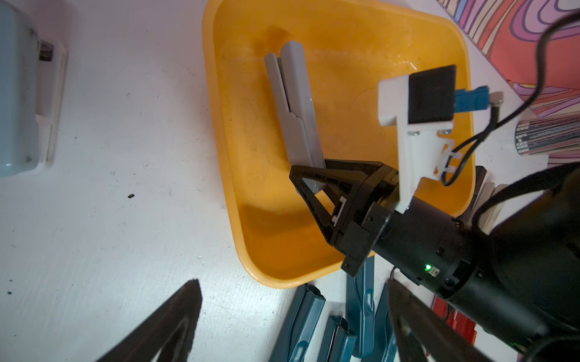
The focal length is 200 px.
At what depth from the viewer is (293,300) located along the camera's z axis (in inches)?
10.15

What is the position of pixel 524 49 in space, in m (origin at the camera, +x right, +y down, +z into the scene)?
(0.507, -0.259, 0.436)

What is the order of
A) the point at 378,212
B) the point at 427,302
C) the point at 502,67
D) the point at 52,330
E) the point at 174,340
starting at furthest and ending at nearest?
the point at 502,67, the point at 427,302, the point at 52,330, the point at 378,212, the point at 174,340

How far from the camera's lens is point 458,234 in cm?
14.7

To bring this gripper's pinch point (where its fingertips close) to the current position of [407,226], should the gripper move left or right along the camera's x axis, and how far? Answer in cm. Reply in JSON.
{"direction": "right", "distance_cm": 8.7}

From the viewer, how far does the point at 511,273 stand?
11.7 cm

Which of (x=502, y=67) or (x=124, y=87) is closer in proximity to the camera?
(x=124, y=87)

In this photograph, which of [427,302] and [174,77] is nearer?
[174,77]

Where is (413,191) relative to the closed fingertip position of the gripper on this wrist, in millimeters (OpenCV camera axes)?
(89, -41, 51)

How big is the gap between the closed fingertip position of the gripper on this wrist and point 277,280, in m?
0.09

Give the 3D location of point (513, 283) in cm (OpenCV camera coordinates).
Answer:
(12.9, 5.7, 11.7)

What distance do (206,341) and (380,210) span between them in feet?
0.74

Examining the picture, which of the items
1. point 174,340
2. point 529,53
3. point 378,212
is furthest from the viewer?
point 529,53

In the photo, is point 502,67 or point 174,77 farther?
point 502,67

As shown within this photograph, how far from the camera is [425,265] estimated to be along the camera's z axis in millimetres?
148

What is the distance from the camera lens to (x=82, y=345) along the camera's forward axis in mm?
179

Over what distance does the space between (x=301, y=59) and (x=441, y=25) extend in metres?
0.20

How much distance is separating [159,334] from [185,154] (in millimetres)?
167

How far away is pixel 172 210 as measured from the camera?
203 millimetres

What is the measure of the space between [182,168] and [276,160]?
10.2cm

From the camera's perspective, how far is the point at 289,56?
0.646 feet

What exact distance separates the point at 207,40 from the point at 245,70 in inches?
3.28

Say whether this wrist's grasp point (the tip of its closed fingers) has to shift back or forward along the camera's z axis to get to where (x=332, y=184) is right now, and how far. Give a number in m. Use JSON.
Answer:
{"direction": "forward", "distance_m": 0.085}

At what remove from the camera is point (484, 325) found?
138 mm

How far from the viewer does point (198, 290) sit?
95 millimetres

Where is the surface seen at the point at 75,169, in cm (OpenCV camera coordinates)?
(-18.4, -0.7, 17.3)

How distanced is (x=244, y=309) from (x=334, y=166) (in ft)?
0.61
